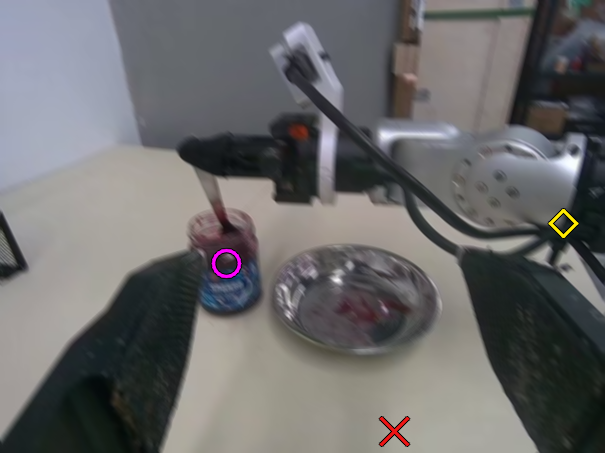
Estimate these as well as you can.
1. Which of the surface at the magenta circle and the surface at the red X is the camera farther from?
The surface at the magenta circle.
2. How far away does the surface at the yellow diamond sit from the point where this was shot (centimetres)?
20.0 centimetres.
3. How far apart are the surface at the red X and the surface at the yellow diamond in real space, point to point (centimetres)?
15.9 centimetres.
